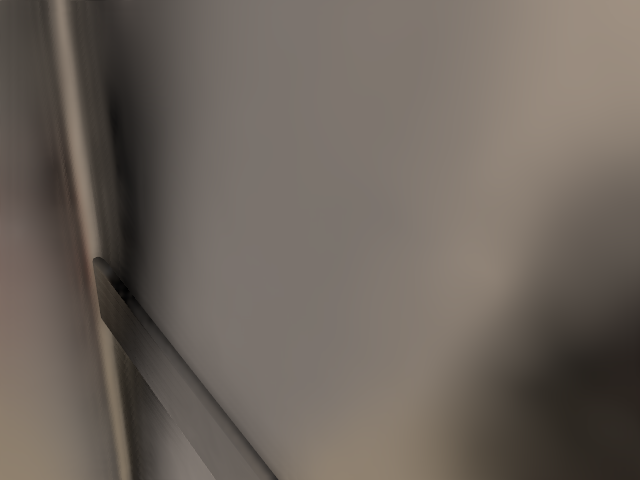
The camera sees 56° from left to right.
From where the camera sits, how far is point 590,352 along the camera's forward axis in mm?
245

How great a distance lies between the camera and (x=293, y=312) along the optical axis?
1.399 feet

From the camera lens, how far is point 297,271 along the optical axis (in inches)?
15.93

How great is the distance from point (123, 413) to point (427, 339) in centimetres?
76.1

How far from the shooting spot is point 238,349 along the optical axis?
1.714 feet

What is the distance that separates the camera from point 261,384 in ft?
1.666

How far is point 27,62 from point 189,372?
1.161ft

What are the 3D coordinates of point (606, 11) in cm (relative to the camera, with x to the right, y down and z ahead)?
(9.5, -7.6, 19.9)

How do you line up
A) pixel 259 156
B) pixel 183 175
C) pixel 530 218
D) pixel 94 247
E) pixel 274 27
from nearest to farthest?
pixel 530 218 < pixel 274 27 < pixel 259 156 < pixel 183 175 < pixel 94 247

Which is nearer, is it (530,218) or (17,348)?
(530,218)

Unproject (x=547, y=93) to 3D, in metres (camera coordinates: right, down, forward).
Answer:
(0.085, -0.055, 0.224)

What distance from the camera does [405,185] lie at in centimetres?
29.8

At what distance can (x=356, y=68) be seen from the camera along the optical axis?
0.983 feet

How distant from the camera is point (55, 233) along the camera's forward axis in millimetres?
720

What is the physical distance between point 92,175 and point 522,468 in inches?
22.30

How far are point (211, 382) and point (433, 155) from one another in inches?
15.89

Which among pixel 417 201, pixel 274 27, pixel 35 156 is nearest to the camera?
pixel 417 201

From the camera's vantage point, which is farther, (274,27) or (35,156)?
(35,156)

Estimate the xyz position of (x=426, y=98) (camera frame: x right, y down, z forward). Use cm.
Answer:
(4.8, -6.4, 27.1)

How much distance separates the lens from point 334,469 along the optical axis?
453mm

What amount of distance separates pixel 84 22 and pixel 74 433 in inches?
25.11

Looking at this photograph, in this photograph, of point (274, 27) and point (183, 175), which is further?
point (183, 175)

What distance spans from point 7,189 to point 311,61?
471mm
